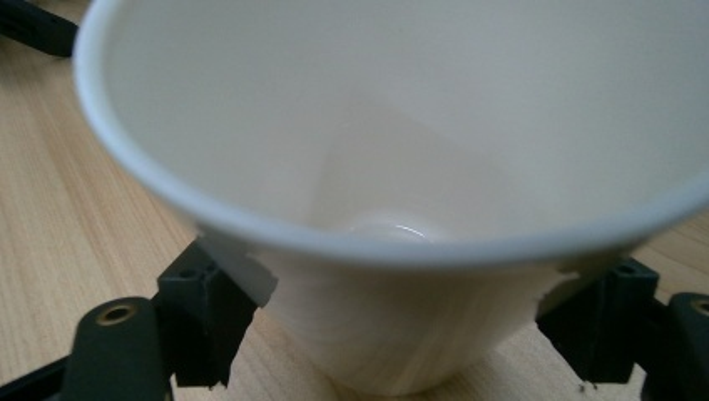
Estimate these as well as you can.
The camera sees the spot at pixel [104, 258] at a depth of 14.3 centimetres.
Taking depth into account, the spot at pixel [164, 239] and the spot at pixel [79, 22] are 21.0 centimetres apart.
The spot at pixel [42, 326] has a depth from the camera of 12.9 centimetres.
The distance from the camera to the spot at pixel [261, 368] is 11.6 centimetres.
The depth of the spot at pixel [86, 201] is 16.0 centimetres.
